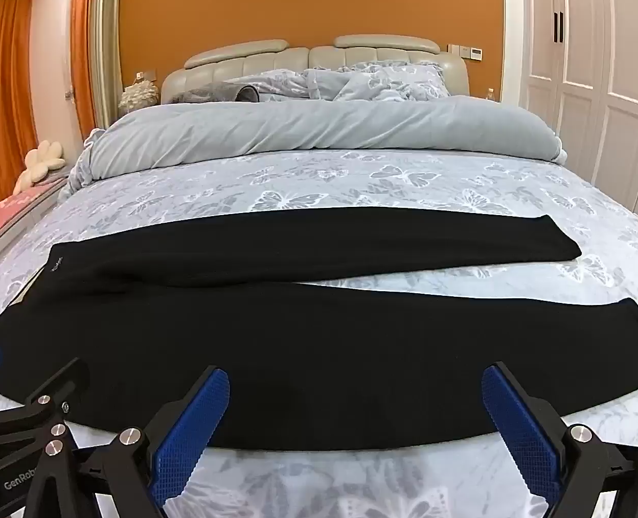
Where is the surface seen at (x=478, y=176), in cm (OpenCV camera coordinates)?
(35.3, -19.3, 63.5)

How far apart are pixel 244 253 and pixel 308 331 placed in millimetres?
153

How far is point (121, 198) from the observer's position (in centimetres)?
71.8

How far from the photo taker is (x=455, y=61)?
150.6 centimetres

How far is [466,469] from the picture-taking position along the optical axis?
15.7 centimetres

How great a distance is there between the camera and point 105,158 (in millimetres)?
926

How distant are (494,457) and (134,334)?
0.34 m

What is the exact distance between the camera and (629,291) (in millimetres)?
268

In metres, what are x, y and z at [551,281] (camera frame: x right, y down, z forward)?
(0.280, 0.023, 0.308)

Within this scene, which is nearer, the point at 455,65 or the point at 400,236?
the point at 400,236

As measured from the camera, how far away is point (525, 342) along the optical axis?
0.23 meters

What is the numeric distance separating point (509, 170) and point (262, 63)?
1475 mm

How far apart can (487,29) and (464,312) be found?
230.6 centimetres

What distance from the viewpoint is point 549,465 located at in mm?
51

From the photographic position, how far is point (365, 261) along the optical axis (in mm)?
356

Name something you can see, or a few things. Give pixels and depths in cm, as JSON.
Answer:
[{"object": "rolled grey duvet", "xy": [314, 137], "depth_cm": 85.8}]

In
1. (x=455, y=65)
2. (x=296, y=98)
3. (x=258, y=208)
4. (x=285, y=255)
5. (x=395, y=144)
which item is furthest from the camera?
(x=455, y=65)

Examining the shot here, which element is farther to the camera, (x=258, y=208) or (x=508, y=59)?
(x=508, y=59)
